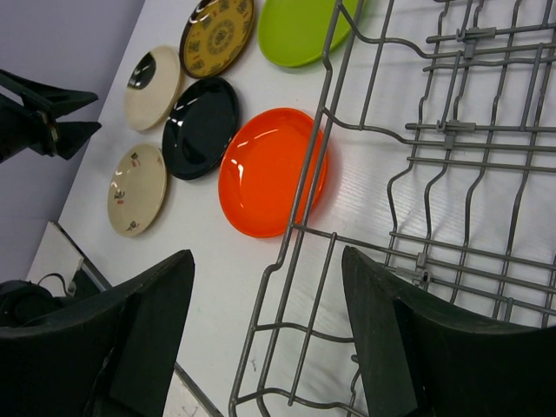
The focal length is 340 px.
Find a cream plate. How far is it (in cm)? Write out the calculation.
Location: (137, 184)
Opposite edges: (122, 235), (152, 145)
Span in the image = √((152 - 122)² + (235 - 145)²) = 95 px
True span ≈ 15.0 cm
Depth = focal length · true span / span in the image = 340 · 15.0 / 95 = 53.7 cm
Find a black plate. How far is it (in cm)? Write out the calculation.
Location: (201, 126)
Opposite edges: (174, 176), (225, 80)
Span in the image = √((225 - 174)² + (176 - 80)²) = 109 px
True span ≈ 14.8 cm
Depth = focal length · true span / span in the image = 340 · 14.8 / 109 = 46.2 cm
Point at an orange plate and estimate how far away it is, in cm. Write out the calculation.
Location: (265, 154)
Opposite edges: (244, 233), (276, 109)
Span in the image = √((276 - 244)² + (233 - 109)²) = 128 px
True span ≈ 14.8 cm
Depth = focal length · true span / span in the image = 340 · 14.8 / 128 = 39.3 cm
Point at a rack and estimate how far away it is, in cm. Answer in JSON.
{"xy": [470, 52], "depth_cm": 29.3}
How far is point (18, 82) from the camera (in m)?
0.459
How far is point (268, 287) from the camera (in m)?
0.377
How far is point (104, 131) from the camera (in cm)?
66.5
